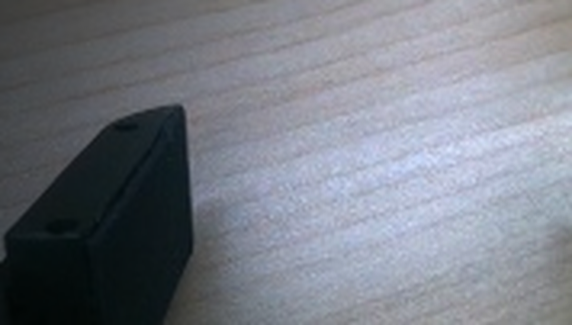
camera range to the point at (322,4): 13.0cm.
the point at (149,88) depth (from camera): 12.5cm.
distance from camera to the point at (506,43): 12.5cm.
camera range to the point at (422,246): 11.0cm.
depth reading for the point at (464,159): 11.6cm.
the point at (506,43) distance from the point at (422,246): 4.3cm.
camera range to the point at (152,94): 12.4cm.
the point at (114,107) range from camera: 12.3cm.
